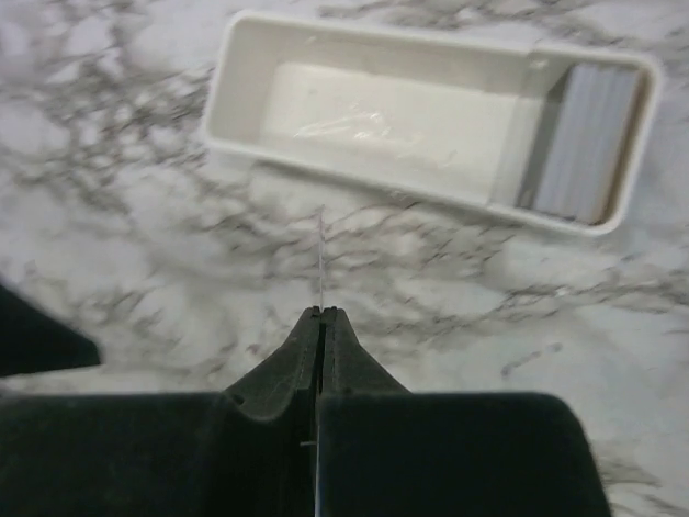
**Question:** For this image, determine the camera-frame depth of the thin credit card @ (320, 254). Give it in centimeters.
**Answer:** 33.9 cm

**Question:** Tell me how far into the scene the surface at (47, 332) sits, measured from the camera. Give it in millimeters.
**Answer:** 244 mm

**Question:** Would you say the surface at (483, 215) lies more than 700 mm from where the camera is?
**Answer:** Nope

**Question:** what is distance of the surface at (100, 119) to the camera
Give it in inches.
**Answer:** 16.2 in

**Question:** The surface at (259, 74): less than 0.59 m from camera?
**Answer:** Yep

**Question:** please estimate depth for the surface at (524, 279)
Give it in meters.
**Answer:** 0.293 m

